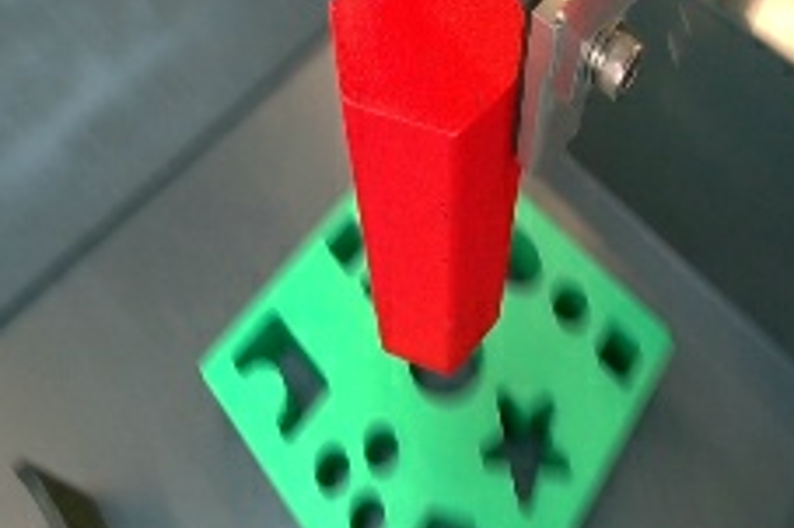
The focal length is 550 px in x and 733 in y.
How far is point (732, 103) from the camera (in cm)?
34.8
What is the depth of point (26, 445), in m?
0.390
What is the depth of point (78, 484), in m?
0.378
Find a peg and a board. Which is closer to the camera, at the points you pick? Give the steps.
Peg: pixel (428, 155), depth ≈ 11.6 cm
Board: pixel (438, 428), depth ≈ 34.4 cm
Comparison: 11.6 < 34.4
Closer: peg
